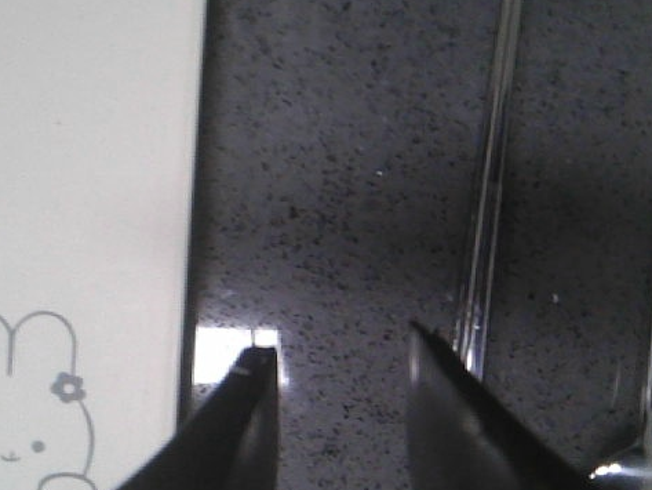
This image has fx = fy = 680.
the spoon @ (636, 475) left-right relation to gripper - right
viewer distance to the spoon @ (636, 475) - 25.3 cm
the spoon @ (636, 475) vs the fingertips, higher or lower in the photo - lower
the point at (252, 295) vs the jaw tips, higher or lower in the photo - higher
